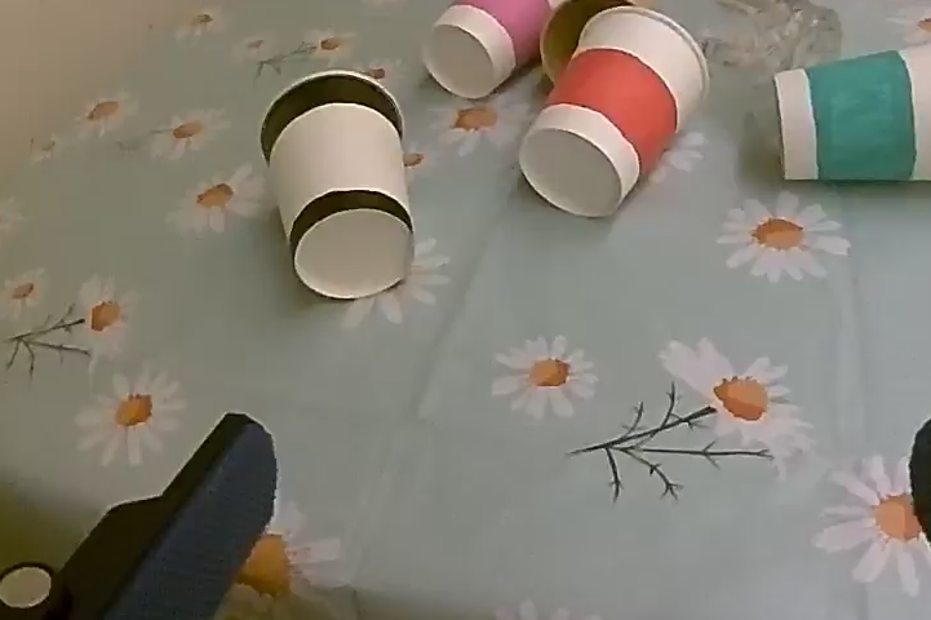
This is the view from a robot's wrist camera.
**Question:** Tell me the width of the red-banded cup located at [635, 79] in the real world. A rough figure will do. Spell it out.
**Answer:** sixty millimetres

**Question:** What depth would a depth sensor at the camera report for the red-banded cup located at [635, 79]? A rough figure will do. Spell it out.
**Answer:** three hundred seventy-two millimetres

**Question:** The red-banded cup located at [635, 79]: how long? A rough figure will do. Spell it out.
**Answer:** one hundred eleven millimetres

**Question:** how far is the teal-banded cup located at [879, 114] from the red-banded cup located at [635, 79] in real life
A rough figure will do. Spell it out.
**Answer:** one hundred sixteen millimetres

